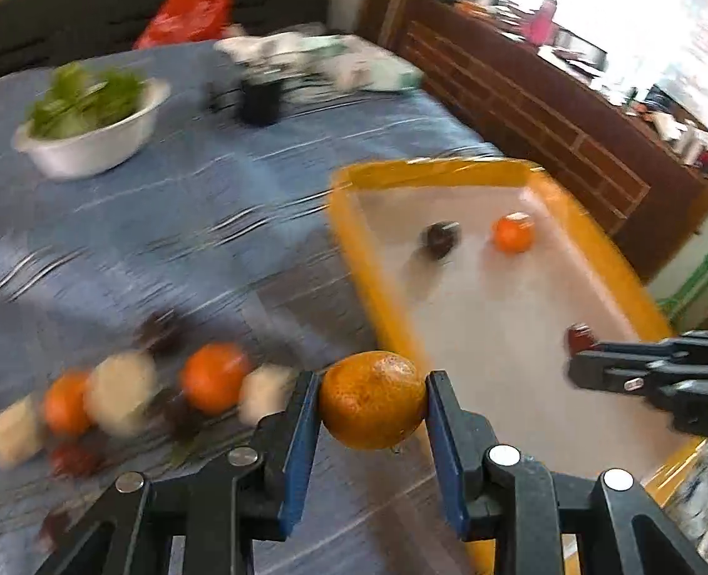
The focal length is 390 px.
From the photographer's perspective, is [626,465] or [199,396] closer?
[199,396]

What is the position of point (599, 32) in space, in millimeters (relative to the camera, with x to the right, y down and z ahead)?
(678, -718, 733)

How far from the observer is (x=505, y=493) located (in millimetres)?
68

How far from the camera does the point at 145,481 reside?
68 mm

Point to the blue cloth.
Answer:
(125, 248)

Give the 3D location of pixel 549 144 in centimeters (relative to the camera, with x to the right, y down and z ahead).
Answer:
(50.2, -36.8, 84.9)

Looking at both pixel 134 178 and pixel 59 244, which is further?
pixel 134 178

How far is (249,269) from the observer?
268 millimetres

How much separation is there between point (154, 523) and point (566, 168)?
1.03m

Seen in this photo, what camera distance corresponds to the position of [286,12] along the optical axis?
1.19 m

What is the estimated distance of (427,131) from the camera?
1.389ft

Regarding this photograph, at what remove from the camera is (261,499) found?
7.1cm

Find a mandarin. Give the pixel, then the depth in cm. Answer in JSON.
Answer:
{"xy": [375, 400], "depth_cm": 10.5}

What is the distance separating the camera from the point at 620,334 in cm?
28.8

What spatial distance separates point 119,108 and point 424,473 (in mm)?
390

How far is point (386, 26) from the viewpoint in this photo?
1.29 m

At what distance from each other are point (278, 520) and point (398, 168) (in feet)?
0.94

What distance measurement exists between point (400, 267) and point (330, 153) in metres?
0.16

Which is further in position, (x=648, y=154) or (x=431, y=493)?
(x=648, y=154)
